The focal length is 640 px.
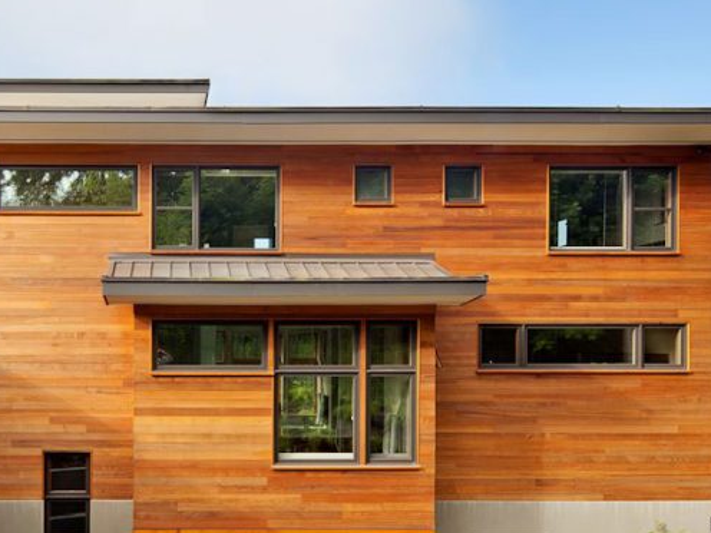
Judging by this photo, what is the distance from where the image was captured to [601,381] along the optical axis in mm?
8681

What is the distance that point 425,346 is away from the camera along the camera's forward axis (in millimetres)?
7555

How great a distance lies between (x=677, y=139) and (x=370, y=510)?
20.0ft

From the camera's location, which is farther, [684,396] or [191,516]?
[684,396]

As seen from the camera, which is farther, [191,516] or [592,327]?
[592,327]

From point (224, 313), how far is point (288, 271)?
88cm

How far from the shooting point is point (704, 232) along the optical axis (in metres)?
9.12

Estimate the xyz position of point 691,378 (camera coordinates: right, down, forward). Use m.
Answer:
(4.30, 1.49, 8.89)

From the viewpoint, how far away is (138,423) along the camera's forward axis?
698 cm

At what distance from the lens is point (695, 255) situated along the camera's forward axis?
9.07 metres

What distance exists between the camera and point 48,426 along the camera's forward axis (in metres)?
7.53

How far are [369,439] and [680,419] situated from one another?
167 inches

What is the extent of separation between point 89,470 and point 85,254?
2748 mm

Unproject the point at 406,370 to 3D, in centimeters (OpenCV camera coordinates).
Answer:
(57, 122, 752)

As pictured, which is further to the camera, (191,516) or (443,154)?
(443,154)

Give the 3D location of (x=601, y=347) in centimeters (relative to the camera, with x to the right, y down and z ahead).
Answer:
(315, 108, 880)

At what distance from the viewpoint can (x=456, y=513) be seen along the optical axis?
26.8 ft

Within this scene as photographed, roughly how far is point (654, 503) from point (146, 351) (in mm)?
6719

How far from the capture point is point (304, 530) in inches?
281

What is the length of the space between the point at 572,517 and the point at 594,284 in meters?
3.01

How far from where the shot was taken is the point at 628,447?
28.3 feet
